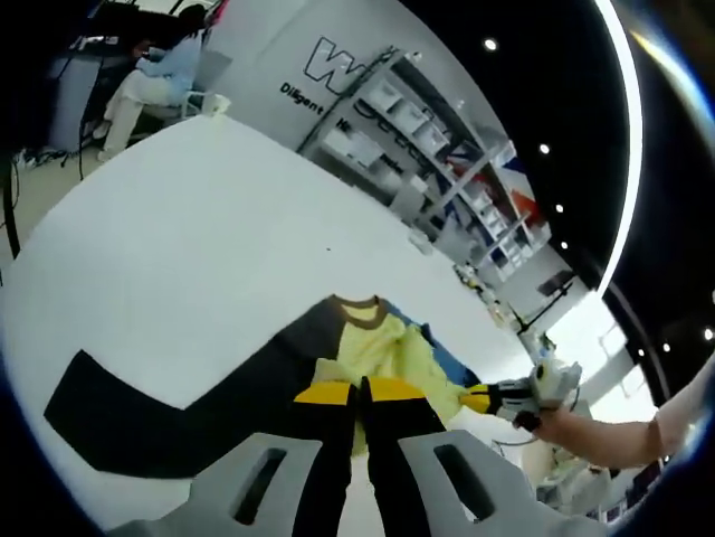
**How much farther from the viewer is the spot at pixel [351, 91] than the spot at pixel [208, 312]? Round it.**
1.70 m

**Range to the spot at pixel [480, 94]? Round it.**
2.22 m

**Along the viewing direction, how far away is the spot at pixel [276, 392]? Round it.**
0.20 m

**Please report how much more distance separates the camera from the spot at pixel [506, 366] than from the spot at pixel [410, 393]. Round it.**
0.73 m

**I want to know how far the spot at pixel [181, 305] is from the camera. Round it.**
0.19 m

